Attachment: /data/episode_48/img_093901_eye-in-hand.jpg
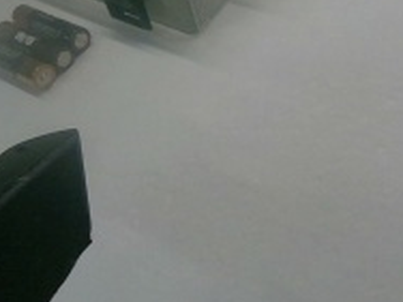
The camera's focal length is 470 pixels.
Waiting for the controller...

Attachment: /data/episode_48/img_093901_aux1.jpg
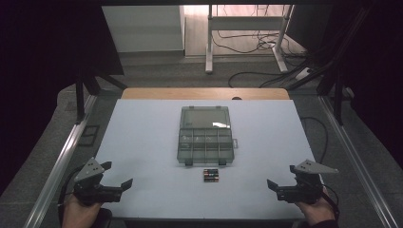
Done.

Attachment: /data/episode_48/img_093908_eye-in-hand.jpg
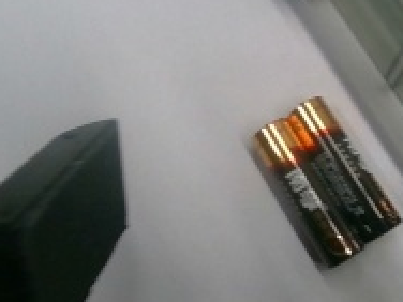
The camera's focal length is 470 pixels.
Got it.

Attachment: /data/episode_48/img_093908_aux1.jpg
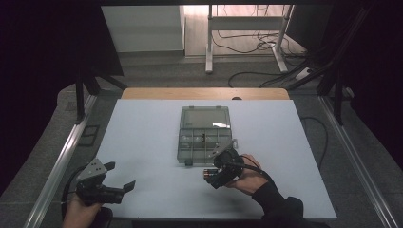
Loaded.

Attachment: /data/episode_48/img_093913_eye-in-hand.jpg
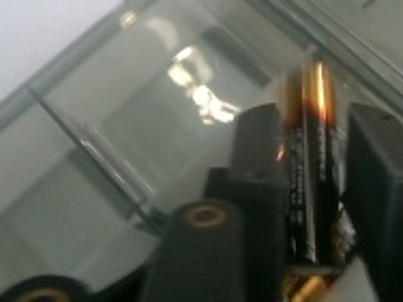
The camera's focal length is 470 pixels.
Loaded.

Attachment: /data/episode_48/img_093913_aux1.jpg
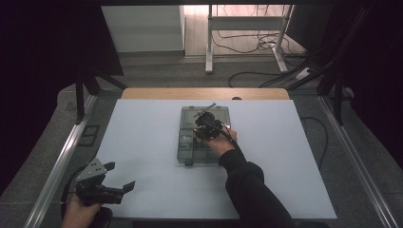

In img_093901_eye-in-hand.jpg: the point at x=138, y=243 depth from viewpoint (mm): 202
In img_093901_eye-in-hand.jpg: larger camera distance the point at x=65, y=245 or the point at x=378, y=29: point at x=378, y=29
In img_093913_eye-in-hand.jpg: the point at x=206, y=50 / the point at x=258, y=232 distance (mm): 110
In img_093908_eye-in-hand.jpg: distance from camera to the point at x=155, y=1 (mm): 182
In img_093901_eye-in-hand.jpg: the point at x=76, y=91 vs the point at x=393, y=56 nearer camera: point at x=393, y=56
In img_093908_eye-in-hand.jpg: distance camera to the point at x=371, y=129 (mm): 158
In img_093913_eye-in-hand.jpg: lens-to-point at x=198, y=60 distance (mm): 172
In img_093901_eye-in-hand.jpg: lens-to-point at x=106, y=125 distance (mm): 238
